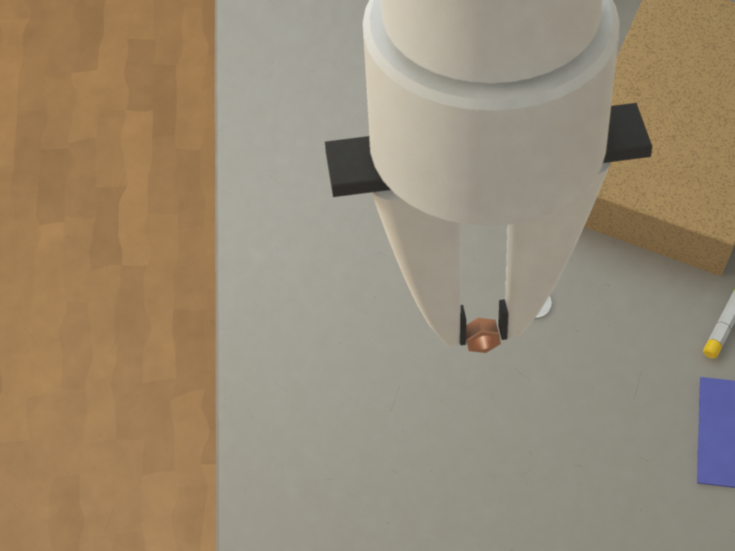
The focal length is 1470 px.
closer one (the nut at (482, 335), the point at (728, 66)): The nut at (482, 335).
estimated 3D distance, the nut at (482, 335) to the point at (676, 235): 395 millimeters.
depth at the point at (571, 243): 516 millimeters.
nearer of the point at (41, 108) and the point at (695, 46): The point at (695, 46).
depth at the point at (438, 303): 536 millimeters.
